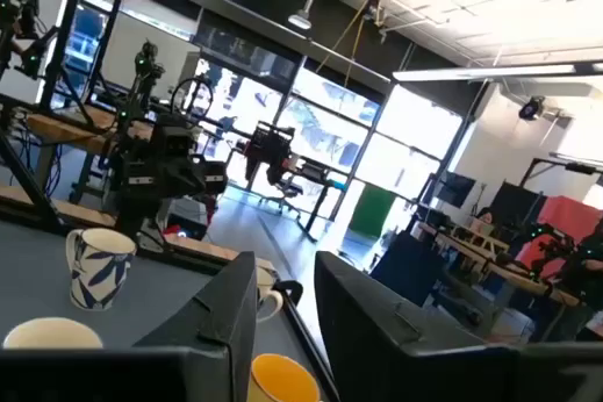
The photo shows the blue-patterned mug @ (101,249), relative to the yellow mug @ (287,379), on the left.
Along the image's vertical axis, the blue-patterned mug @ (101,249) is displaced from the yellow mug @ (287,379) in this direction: up.
